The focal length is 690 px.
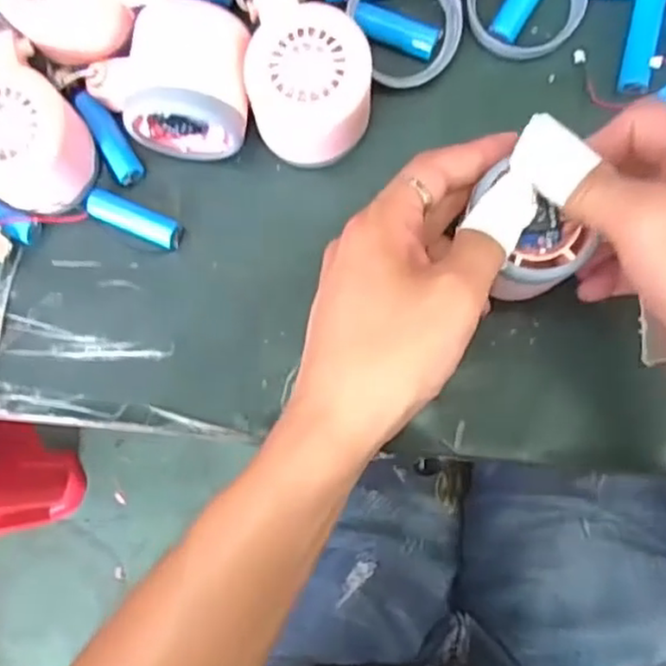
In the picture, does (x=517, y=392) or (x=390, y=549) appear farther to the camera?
(x=390, y=549)

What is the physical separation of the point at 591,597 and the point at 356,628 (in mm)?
153

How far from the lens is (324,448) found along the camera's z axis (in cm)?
27.0

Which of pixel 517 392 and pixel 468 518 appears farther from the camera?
pixel 468 518

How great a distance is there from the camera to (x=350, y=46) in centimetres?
33.0

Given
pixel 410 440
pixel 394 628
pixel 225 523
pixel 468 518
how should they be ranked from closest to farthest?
pixel 225 523
pixel 410 440
pixel 394 628
pixel 468 518

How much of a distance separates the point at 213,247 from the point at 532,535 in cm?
28.3

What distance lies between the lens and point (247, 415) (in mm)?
357

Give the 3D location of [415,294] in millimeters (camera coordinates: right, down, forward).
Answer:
(32, -14, 270)

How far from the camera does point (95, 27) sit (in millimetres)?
345

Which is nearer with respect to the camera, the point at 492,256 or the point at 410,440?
the point at 492,256

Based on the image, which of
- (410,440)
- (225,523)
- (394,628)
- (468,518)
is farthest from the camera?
(468,518)

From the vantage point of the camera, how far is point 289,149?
1.160 ft

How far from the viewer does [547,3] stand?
385 millimetres

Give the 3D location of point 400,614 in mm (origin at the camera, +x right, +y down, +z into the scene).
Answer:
(46, 193, 456)

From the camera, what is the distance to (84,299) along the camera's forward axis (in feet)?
1.199

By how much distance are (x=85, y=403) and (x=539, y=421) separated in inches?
9.37

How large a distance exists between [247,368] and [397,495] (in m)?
0.197

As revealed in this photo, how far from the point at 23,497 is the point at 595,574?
869mm

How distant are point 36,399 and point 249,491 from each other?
15.4 cm

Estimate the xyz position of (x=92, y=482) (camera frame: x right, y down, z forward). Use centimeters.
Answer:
(-38.8, 24.2, 107.2)

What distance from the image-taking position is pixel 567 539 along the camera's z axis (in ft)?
1.459

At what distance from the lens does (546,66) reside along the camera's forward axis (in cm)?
37.8
